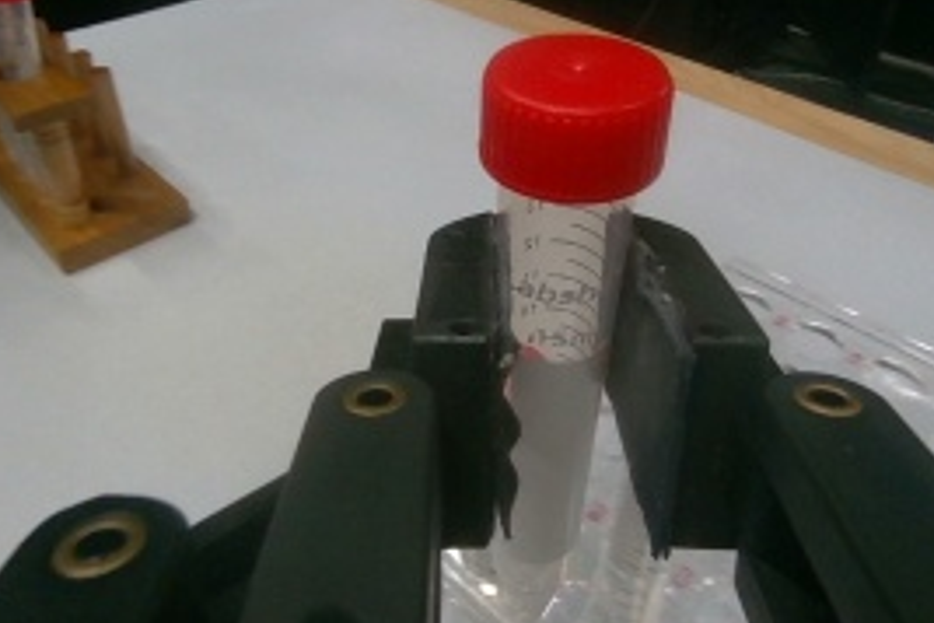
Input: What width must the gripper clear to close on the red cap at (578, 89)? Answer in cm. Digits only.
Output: 1.6
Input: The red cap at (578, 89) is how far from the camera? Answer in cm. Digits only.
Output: 6.5
